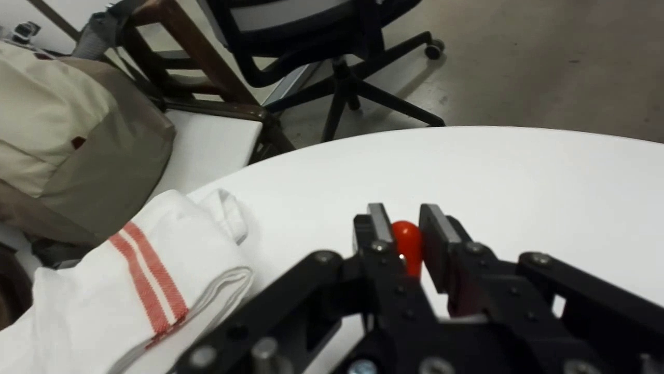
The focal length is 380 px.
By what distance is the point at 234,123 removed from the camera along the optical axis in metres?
0.673

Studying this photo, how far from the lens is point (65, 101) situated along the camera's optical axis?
0.603 m

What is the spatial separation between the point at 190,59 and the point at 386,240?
2.092 feet

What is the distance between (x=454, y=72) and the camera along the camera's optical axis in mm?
1399

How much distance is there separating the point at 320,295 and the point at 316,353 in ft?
0.063

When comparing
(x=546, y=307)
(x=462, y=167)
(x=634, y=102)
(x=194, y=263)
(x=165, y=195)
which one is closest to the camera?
(x=546, y=307)

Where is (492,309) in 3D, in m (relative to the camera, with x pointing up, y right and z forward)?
(-0.032, 0.042, 0.100)

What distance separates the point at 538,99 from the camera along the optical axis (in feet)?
3.995

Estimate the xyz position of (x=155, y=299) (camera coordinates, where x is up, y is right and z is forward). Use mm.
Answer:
(-78, -121, 263)

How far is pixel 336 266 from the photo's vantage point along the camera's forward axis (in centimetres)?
11.5

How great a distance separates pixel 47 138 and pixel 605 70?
145.1 centimetres

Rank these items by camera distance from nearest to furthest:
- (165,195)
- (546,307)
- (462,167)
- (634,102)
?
1. (546,307)
2. (462,167)
3. (165,195)
4. (634,102)

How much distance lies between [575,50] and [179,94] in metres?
1.251

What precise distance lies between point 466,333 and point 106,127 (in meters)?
0.671

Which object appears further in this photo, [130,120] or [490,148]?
[130,120]

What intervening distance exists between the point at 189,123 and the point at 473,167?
601mm

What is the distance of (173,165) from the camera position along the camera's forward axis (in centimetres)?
70.8

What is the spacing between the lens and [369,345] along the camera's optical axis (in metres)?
0.090

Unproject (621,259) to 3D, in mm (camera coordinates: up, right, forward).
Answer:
(-45, 178, 234)

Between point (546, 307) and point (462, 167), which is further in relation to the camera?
point (462, 167)

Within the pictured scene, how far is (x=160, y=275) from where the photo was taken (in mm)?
278

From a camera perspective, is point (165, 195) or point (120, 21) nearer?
point (165, 195)

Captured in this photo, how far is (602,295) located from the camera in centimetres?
10.6
